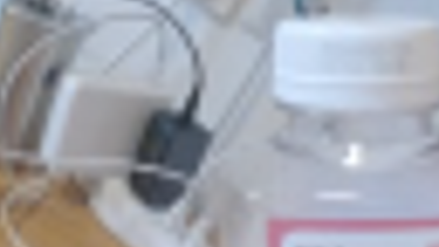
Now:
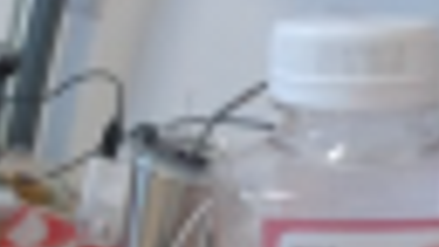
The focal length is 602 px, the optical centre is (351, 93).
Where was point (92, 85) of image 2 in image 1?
out of view
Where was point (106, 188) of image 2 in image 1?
out of view
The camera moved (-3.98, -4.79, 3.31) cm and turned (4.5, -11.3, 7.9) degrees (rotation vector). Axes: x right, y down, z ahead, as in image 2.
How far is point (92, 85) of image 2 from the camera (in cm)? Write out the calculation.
Same point in image 1: out of view, so can't triangulate
Depth ≈ 52.1 cm
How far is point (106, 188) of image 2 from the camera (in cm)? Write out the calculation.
Same point in image 1: out of view, so can't triangulate
Depth ≈ 45.2 cm
